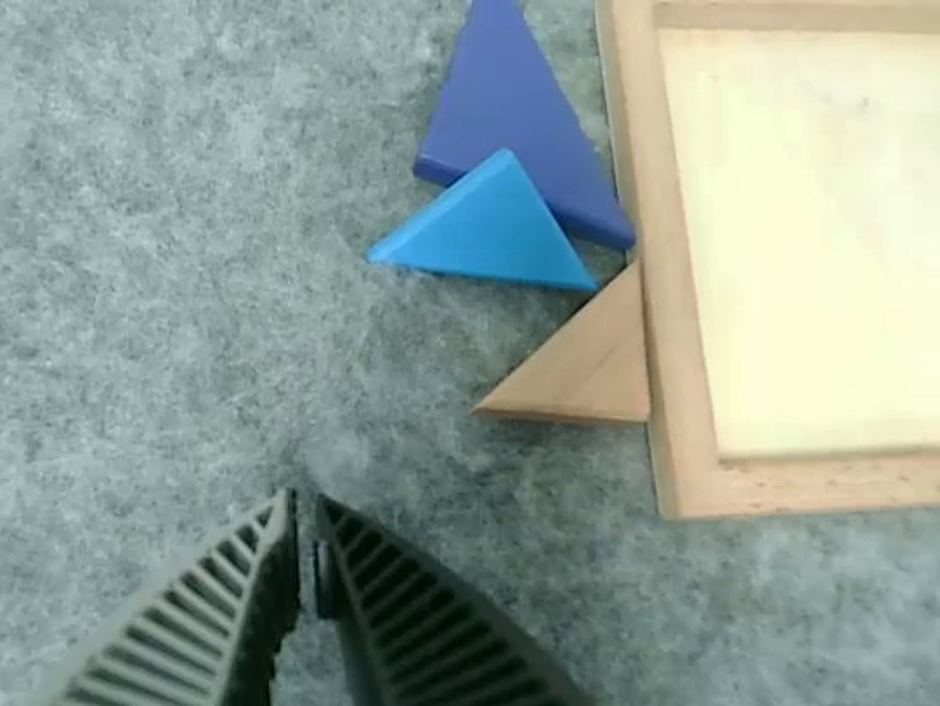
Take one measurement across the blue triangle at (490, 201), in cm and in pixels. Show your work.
Actual size ≈ 2.3 cm
Edge pixels: (481, 276), (496, 153)
Size in the image = √((496 - 481)² + (276 - 153)²) = 124 px
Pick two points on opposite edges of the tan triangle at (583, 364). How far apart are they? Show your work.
Actual size ≈ 2.3 cm
Edge pixels: (555, 333), (636, 422)
Size in the image = √((636 - 555)² + (422 - 333)²) = 120 px
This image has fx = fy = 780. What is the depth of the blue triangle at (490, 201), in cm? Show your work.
Depth = focal length × actual size / size in the image = 780 × 2.3 / 124 = 14.5 cm
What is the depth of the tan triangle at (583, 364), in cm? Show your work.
Depth = focal length × actual size / size in the image = 780 × 2.3 / 120 = 14.9 cm
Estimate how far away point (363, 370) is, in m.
0.151
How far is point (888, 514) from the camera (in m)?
0.156
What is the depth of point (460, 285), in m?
0.158
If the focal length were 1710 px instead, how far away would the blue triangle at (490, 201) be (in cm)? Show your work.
Depth = focal length × actual size / size in the image = 1710 × 2.3 / 124 = 31.7 cm
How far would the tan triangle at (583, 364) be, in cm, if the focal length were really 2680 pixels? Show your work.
Depth = focal length × actual size / size in the image = 2680 × 2.3 / 120 = 51.4 cm
